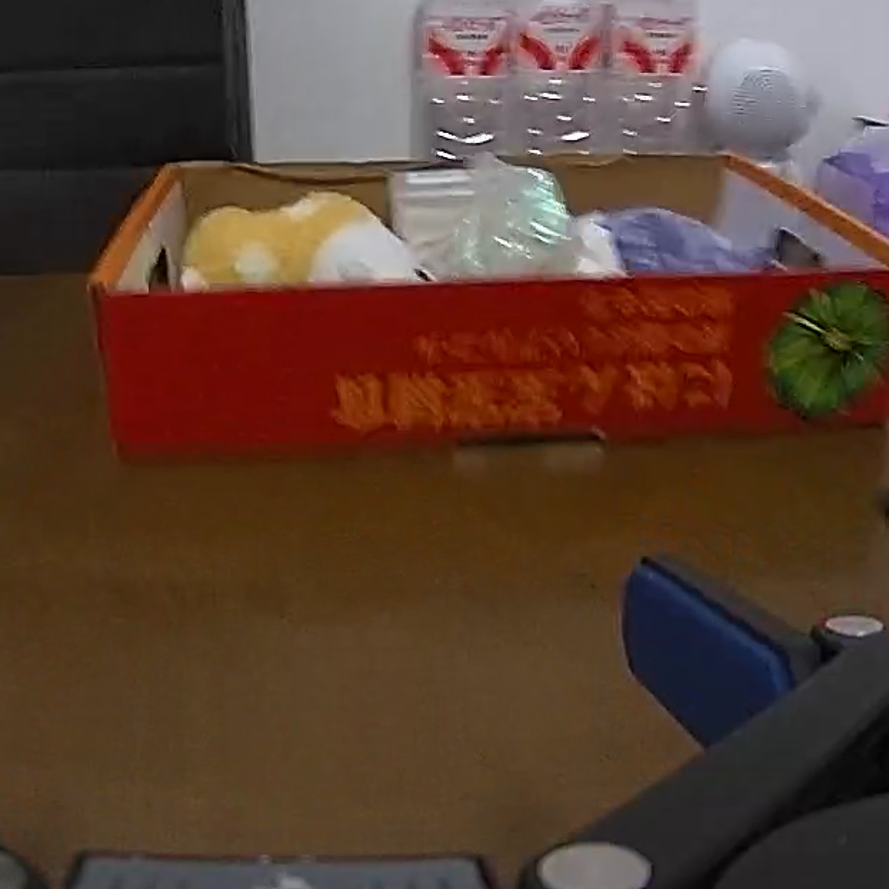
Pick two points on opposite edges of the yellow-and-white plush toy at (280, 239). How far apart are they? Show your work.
True span ~ 10.6 cm
Endpoints: (185, 243), (397, 235)
Span in the image = sqrt((397 - 185)**2 + (243 - 235)**2) = 212 px
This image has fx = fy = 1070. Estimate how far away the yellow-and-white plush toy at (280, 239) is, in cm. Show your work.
Distance = focal length * true span / span in the image = 1070 * 10.6 / 212 = 53.5 cm
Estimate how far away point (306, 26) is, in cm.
71.1
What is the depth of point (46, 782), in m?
0.24
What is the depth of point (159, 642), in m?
0.29
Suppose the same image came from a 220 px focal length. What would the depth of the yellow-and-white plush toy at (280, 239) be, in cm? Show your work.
Distance = focal length * true span / span in the image = 220 * 10.6 / 212 = 11.0 cm
